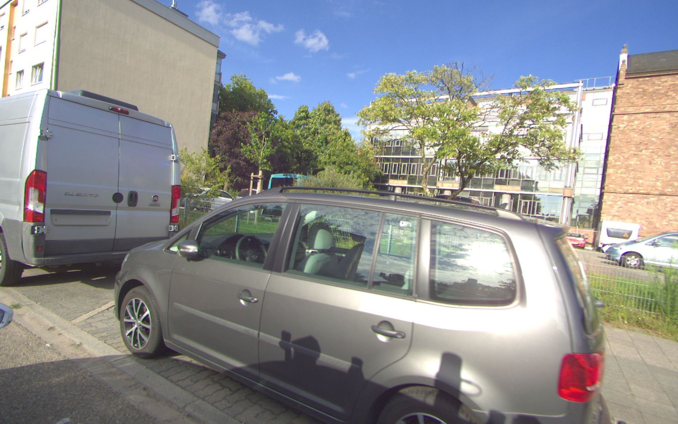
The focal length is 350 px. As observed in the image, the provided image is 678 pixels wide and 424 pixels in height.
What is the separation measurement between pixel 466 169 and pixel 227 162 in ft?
92.9

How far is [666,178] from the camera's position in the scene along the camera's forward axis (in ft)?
109

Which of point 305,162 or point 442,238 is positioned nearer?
point 442,238

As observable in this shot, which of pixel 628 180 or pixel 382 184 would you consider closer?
pixel 628 180

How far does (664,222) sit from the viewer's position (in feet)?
108

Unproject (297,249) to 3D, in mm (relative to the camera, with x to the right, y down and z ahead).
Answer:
(-301, 185, 2430)

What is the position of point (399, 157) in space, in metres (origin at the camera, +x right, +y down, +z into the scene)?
(8.17, -8.51, 48.40)

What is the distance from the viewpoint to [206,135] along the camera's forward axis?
33.4 meters

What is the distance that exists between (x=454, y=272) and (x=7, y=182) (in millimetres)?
5389

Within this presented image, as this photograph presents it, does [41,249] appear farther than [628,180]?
No

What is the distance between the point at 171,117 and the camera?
3039 cm

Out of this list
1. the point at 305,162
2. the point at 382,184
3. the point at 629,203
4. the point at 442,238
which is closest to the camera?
the point at 442,238

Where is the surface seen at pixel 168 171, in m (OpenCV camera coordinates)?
(-2.76, -0.77, 5.58)

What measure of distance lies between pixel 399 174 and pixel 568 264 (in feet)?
157

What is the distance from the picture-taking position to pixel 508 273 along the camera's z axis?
66.7 inches

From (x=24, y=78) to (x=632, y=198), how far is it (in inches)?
2126

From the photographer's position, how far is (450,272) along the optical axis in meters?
2.29

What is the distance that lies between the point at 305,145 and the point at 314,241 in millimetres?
44427

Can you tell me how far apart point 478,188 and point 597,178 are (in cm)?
1283

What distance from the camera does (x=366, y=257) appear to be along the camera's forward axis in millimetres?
3211

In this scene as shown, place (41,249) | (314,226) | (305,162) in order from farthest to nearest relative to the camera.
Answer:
1. (305,162)
2. (41,249)
3. (314,226)

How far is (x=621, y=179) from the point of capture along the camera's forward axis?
1378 inches

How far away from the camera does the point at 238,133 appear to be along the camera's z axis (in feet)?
111
